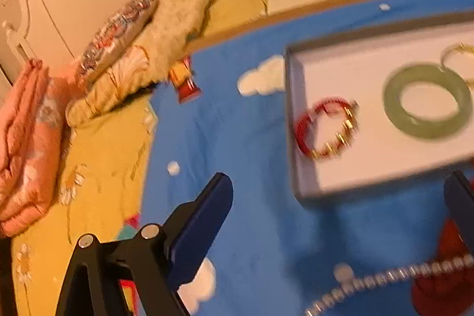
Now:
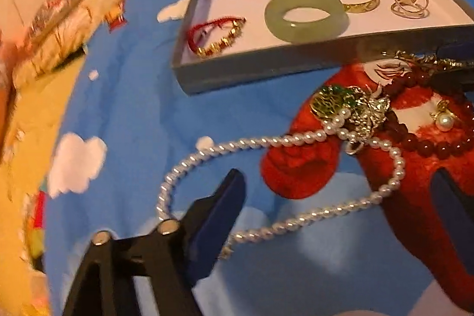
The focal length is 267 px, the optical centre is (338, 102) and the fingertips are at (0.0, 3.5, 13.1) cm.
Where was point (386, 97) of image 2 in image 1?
out of view
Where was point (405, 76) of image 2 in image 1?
out of view
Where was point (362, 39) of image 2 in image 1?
out of view
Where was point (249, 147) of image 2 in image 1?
[399, 280]
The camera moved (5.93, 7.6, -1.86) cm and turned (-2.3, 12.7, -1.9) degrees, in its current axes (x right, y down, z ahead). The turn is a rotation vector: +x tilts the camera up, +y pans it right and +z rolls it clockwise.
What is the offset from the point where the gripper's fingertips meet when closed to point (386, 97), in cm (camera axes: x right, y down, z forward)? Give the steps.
In image 1: out of view, so can't triangulate
Depth ≈ 18.2 cm
Right of the camera = (x - centre x) × depth / focal length = (386 - 338) × 18.2 / 267 = 3.3 cm
Down from the camera = (y - centre y) × depth / focal length = (97 - 102) × 18.2 / 267 = -0.3 cm
From the fingertips = (right, down, depth) - fingertips = (3.3, -0.3, 18.2) - (0.0, 3.5, 13.1) = (3.3, -3.8, 5.1) cm
Between the fingers? no
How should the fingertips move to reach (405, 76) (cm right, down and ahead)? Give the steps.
In image 1: out of view, so can't triangulate
Depth ≈ 20.6 cm
Right of the camera = (x - centre x) × depth / focal length = (405 - 338) × 20.6 / 267 = 5.2 cm
Down from the camera = (y - centre y) × depth / focal length = (76 - 102) × 20.6 / 267 = -2.0 cm
From the fingertips = (right, down, depth) - fingertips = (5.2, -2.0, 20.6) - (0.0, 3.5, 13.1) = (5.2, -5.5, 7.5) cm
Between the fingers? no
